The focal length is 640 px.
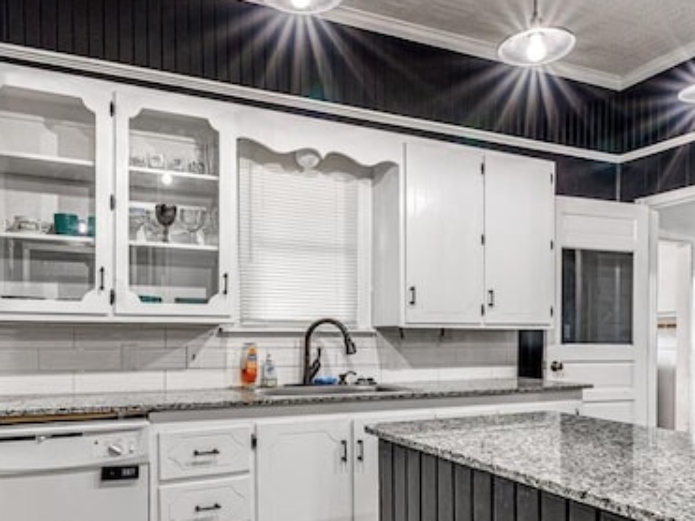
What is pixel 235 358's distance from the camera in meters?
3.34

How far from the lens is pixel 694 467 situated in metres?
1.29

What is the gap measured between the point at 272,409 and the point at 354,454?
0.47 m

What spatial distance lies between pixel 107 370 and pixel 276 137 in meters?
1.41

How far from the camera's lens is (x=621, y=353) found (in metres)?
4.11

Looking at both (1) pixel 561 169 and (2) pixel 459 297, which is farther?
(1) pixel 561 169

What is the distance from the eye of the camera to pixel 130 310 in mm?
2870

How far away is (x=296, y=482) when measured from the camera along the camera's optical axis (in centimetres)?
279

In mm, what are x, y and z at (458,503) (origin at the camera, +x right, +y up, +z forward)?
(269, -590, 1510)

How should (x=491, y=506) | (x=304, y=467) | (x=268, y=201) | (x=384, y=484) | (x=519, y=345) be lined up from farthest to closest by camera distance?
(x=519, y=345) → (x=268, y=201) → (x=304, y=467) → (x=384, y=484) → (x=491, y=506)

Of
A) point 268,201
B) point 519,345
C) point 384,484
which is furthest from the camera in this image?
point 519,345

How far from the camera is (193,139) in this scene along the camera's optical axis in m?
3.16

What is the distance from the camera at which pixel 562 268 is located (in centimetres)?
404

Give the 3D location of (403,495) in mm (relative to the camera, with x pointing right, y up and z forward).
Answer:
(157, -658, 1740)

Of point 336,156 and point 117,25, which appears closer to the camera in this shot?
point 117,25

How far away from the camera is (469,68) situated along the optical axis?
4.07 m

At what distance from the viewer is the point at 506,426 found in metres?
1.81

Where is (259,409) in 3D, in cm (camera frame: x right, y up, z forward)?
(-38, -65, 274)

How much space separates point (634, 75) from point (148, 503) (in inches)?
159

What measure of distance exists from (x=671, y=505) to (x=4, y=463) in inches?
86.6

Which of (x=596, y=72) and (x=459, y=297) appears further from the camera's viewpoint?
(x=596, y=72)

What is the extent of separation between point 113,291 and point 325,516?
1.39 meters

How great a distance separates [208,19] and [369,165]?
109 cm
